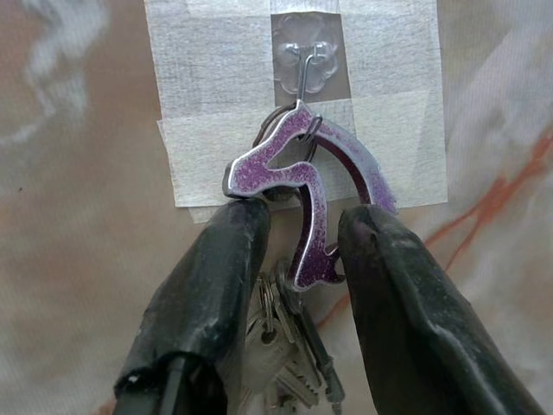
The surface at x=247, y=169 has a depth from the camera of 107 millimetres.
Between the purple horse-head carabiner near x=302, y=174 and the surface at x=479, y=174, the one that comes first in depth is the purple horse-head carabiner near x=302, y=174.
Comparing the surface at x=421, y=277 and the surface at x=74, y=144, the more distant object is the surface at x=74, y=144.
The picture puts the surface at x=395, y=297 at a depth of 63 millimetres.
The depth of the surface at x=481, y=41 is 115 millimetres.
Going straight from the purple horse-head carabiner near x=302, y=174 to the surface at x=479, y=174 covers 72 millimetres.
